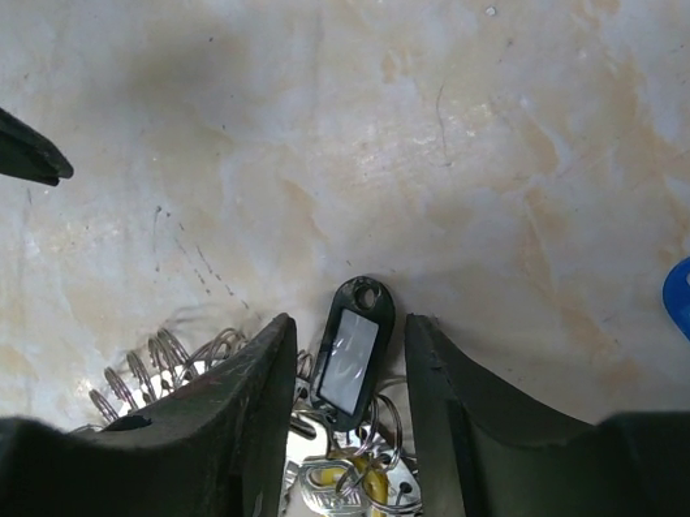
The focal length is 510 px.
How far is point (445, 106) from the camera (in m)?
0.14
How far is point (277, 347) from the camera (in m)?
0.12
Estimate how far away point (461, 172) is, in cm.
13.8
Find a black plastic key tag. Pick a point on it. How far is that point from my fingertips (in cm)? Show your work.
Where the fingertips would meet: pixel (354, 323), depth ≈ 14.9 cm
Black plastic key tag: pixel (362, 314), depth ≈ 15.2 cm
Ahead = object depth - fingertip depth = 15.2 - 14.9 = 0.3 cm
Right of the fingertips ≈ 0.2 cm
Down from the fingertips ≈ -0.2 cm
Straight-line distance = √(ahead² + right² + down²) = √(0.3² + 0.2² + (-0.2)²) = 0.4 cm
